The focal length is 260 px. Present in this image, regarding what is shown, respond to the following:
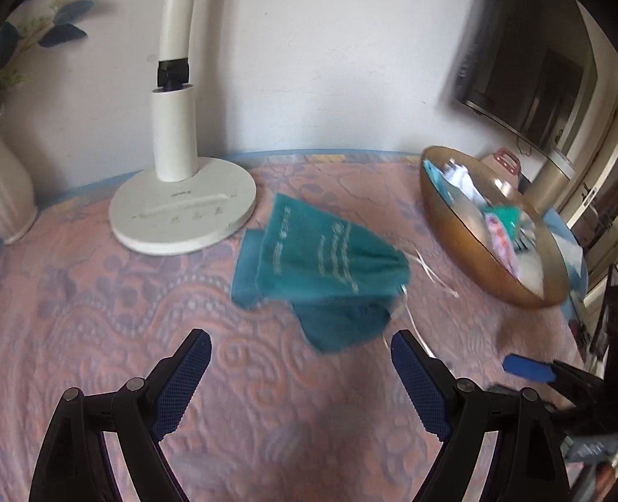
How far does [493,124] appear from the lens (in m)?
0.468

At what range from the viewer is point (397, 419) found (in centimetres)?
14.7

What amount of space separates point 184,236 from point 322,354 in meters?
0.141

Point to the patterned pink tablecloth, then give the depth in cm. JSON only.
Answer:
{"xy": [95, 318], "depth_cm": 14.1}

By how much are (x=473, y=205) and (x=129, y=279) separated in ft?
1.029

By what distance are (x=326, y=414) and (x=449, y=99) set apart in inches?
21.35

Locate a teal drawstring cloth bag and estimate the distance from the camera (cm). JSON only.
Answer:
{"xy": [327, 272], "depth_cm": 18.3}

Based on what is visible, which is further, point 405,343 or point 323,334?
point 323,334

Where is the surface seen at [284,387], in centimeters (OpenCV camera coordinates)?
(-1.6, 9.1, 15.1)

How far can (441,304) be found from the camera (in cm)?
22.2

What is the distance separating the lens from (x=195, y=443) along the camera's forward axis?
0.112 meters

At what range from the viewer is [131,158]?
25.8 cm

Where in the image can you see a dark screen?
(521, 82)

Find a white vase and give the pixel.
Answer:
[0, 193]

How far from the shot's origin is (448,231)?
21.6 cm

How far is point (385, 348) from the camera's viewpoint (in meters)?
0.184

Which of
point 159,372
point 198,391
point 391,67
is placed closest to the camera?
point 159,372

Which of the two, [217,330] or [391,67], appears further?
[391,67]

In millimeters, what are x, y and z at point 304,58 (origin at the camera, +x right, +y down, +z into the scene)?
(-3, -248, 257)

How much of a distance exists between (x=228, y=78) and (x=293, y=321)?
0.924ft

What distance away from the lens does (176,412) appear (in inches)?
2.59
